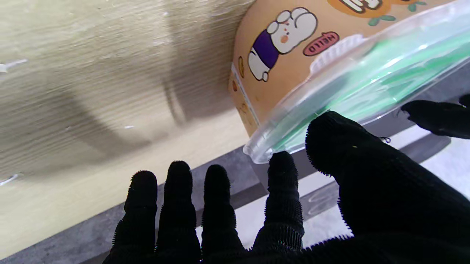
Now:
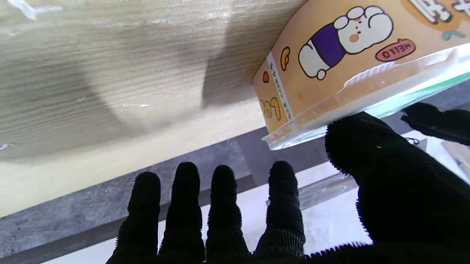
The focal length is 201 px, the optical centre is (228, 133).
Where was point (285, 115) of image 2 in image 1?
[253, 119]
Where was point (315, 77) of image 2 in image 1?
[262, 79]
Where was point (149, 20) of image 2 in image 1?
[101, 56]
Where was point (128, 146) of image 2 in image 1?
[130, 166]
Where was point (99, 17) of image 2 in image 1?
[58, 61]
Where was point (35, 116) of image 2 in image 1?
[33, 147]
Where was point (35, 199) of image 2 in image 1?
[59, 225]
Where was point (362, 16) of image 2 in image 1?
[289, 18]
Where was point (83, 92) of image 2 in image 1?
[67, 122]
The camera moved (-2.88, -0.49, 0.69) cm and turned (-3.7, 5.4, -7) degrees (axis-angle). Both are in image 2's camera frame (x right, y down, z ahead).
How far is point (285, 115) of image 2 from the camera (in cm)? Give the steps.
Match in image 1: (253, 119)
Lens distortion: small
Corrected for the turn = (253, 119) rotated by (3.7, -5.4, 7) degrees = (236, 108)
Disparity in x = 236 - 285 = -49 px
Pixels from centre = 236 - 228 = 8 px
Depth = (focal length × move right - pixels from centre × move ahead) / disparity = (201 × (-2.88) - 8 × 0.69) / (-49) = (-578.88 - 5.52) / (-49) = -584.4 / (-49) = 11.9 cm
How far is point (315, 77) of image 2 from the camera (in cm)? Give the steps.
Match in image 1: (262, 79)
Lens distortion: small
Corrected for the turn = (262, 79) rotated by (3.7, -5.4, 7) degrees = (250, 69)
Disparity in x = 250 - 315 = -65 px
Pixels from centre = 250 - 228 = 22 px
Depth = (focal length × move right - pixels from centre × move ahead) / disparity = (201 × (-2.88) - 22 × 0.69) / (-65) = (-578.88 - 15.18) / (-65) = -594.06 / (-65) = 9.1 cm
